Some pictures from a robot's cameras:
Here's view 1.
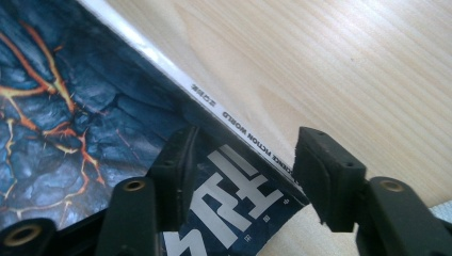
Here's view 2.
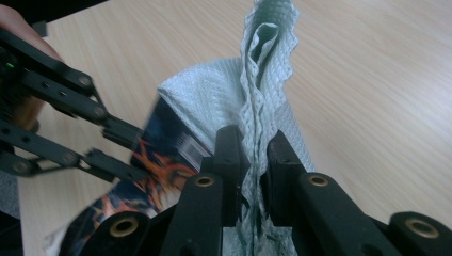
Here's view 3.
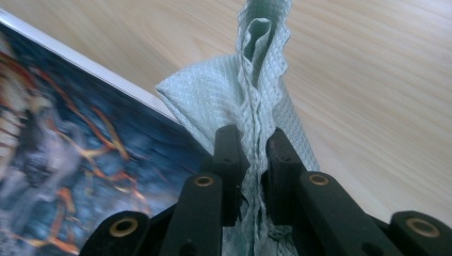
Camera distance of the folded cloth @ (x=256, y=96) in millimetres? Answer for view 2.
95 mm.
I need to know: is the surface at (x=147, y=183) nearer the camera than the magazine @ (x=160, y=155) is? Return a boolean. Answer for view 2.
False
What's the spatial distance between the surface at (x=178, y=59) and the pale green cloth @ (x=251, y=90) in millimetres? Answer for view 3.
121 mm.
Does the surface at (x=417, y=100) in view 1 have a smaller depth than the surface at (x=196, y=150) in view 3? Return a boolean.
False
